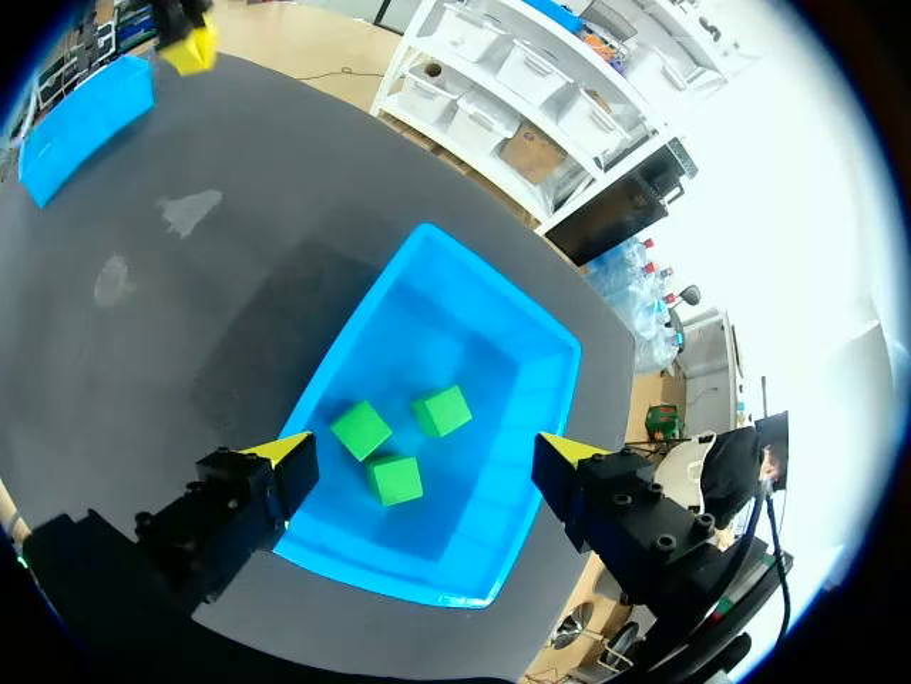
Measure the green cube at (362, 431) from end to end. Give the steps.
Actual size ≈ 3.0 cm
Endpoints: (346, 412), (376, 447)
Size in the image = √((376 - 346)² + (447 - 412)²) = 46 px
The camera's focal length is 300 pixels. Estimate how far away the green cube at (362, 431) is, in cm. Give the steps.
Distance from the camera = focal length · actual size / size in the image = 300 · 3.0 / 46 = 19.6 cm
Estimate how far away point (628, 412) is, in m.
0.369
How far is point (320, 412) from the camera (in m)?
0.199
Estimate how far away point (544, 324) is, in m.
0.232
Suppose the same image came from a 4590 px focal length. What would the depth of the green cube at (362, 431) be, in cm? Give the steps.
Distance from the camera = focal length · actual size / size in the image = 4590 · 3.0 / 46 = 299.3 cm
